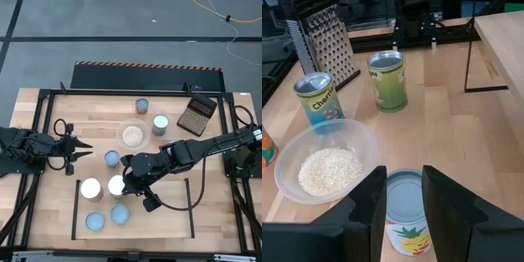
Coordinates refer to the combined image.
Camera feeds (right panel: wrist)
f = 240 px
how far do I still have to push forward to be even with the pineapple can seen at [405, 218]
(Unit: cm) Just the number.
9

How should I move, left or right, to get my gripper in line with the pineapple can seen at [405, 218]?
right

